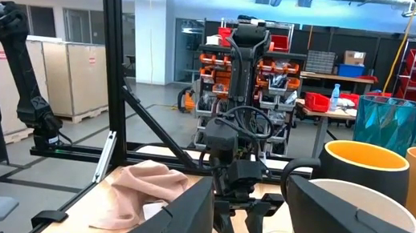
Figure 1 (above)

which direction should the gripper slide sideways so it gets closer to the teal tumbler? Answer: right
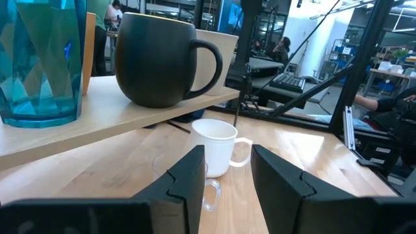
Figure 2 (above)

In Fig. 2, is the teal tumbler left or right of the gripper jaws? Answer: left
